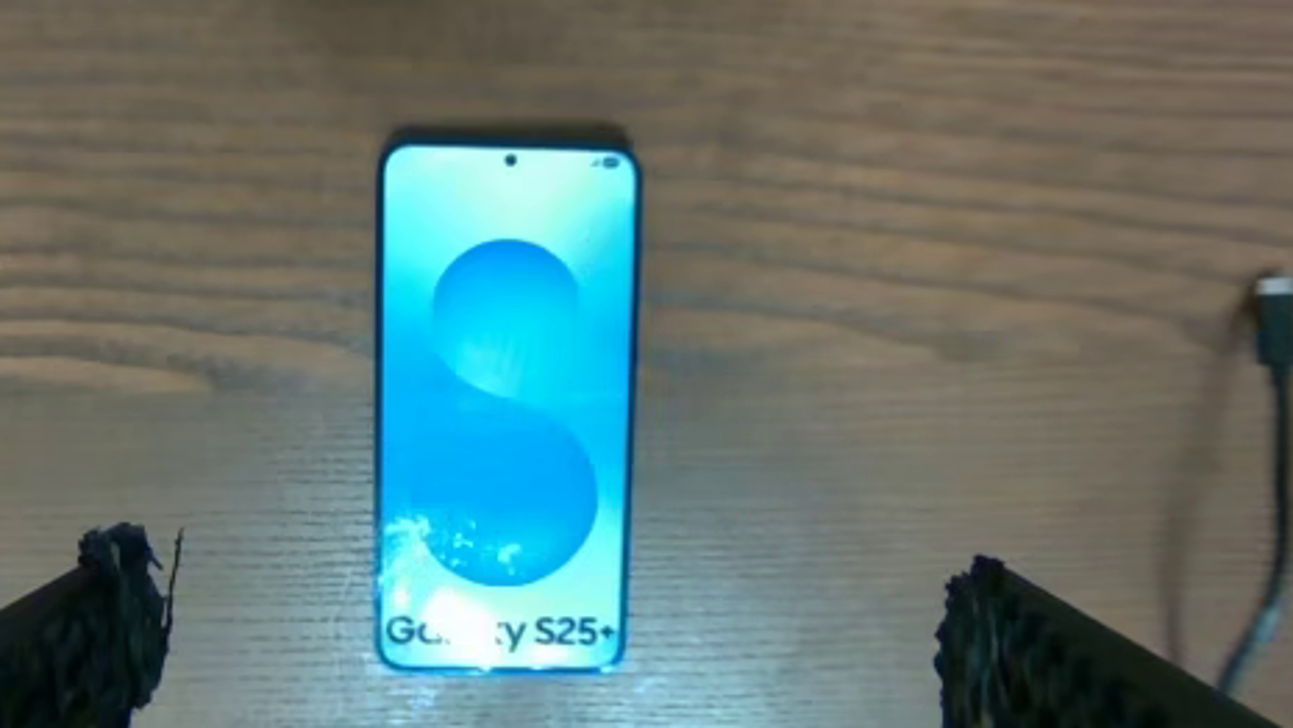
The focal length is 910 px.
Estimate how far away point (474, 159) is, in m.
0.255
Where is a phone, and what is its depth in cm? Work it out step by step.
Location: (510, 204)
Edges: (505, 671), (510, 129)
Size in the image = sqrt((510 - 505)**2 + (671 - 129)**2) = 542 px
Actual size ~ 16.0 cm
Depth = focal length * actual size / size in the image = 910 * 16.0 / 542 = 26.9 cm
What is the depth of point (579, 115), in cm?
26.4
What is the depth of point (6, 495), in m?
0.264
